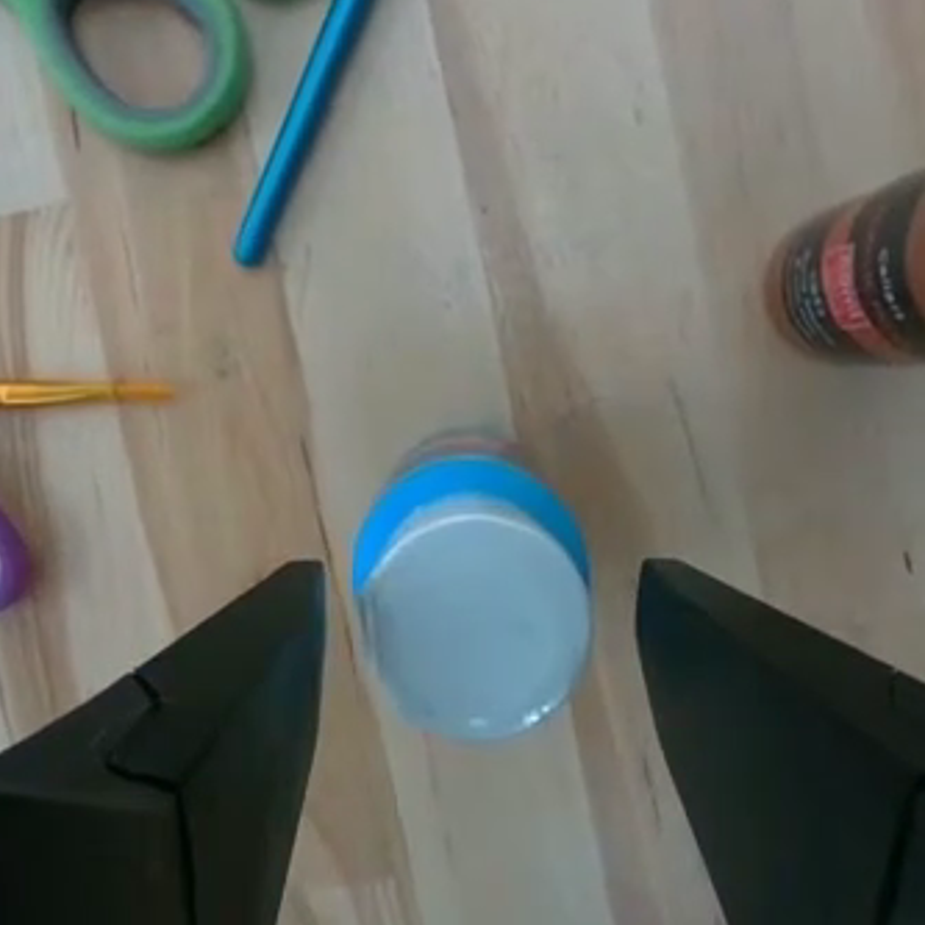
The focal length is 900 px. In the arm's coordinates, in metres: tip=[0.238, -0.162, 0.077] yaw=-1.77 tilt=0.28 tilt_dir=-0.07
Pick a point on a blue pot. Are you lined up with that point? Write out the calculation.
Blue pot: at (470, 587)
Going straight down, the gripper lands at: (488, 593)
Offset right in the picture ≈ -0.002 m
Offset up in the picture ≈ 0.002 m
Picture right, in the arm's axes = (cos(yaw), sin(yaw)) = (cos(-1.77), sin(-1.77)) = (-0.198, -0.980)
Picture up, in the arm's axes = (-sin(yaw), cos(yaw)) = (0.980, -0.198)
Move = offset right × picture right + offset up × picture up = -0.002 × (-0.198, -0.980) + 0.002 × (0.980, -0.198) = (0.002, 0.002) m
Target = tip + move = (0.238, -0.162) + (0.002, 0.002) = (0.240, -0.160) m
Length of the move = √(0.002² + 0.002²) = 0.003 m
Lined up (within 0.02 m)? 0.003 < 0.02, so yes
